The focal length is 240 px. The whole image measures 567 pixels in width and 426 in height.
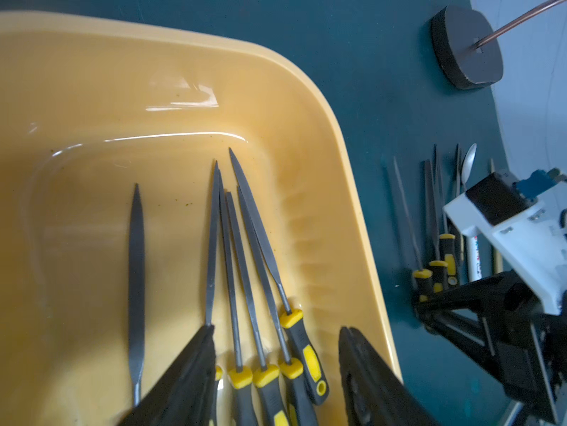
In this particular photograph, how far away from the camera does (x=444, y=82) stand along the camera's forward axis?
340 millimetres

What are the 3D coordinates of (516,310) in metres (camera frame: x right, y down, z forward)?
(0.161, 0.063, 0.167)

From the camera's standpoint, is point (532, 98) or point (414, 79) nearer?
point (414, 79)

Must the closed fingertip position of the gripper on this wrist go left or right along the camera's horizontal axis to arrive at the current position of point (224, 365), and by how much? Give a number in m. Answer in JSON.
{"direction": "left", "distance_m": 0.037}

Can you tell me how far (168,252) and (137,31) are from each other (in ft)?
0.347

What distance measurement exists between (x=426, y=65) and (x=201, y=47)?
0.340 meters

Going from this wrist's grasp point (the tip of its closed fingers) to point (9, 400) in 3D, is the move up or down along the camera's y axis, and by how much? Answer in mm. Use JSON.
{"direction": "down", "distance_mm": 24}

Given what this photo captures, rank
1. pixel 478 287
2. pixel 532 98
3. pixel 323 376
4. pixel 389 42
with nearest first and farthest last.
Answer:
pixel 323 376
pixel 478 287
pixel 389 42
pixel 532 98

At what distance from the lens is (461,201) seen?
0.587ft

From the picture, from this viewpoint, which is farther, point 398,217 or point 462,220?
point 398,217

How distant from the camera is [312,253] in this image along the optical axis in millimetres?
169

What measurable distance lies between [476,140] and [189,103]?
41.8 cm

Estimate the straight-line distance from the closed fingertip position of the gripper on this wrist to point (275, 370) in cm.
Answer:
8.2

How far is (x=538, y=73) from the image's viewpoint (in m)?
0.414

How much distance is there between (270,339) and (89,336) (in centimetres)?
10.5

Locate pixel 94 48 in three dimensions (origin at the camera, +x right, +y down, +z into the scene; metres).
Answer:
(-0.073, -0.059, 0.089)

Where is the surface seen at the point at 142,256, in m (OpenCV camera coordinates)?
(-0.082, 0.024, 0.139)

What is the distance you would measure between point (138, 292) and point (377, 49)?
0.326 metres

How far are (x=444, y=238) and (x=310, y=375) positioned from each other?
21.3 cm

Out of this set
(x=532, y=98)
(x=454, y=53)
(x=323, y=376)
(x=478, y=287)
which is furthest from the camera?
(x=532, y=98)

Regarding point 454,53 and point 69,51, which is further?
point 454,53

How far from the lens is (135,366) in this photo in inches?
5.14

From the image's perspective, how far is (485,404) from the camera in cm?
29.8

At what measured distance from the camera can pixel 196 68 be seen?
115 mm

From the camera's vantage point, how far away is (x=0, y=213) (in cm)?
10.6

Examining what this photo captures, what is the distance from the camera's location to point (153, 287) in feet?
0.461

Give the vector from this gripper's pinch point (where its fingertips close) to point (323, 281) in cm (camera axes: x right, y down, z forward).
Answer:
(2.8, -0.4, 6.9)
